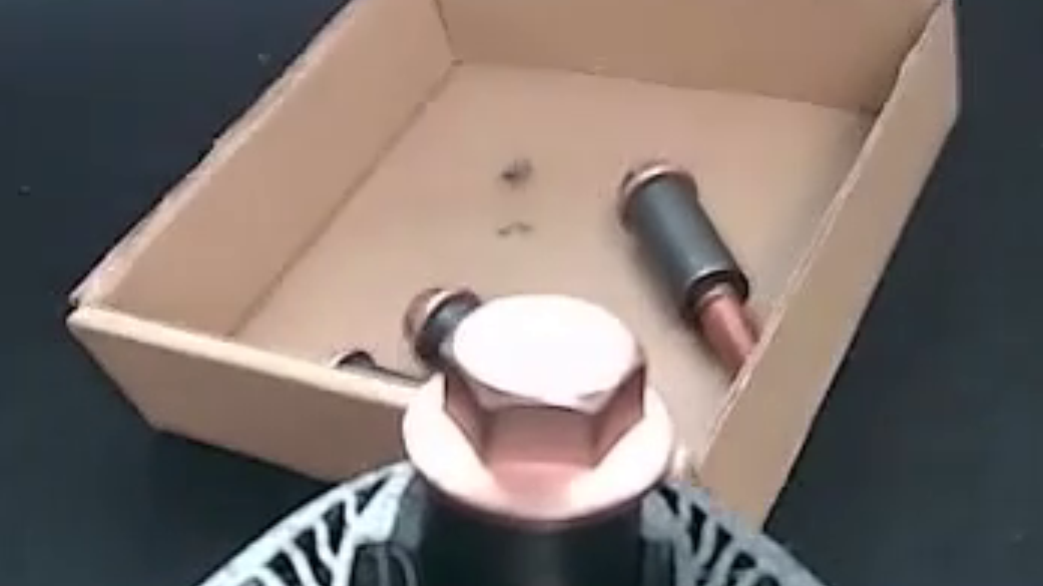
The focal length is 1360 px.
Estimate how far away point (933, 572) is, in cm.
25.5
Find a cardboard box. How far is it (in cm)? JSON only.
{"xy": [446, 142], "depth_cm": 38.1}
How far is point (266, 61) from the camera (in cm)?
45.4
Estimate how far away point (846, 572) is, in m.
0.260
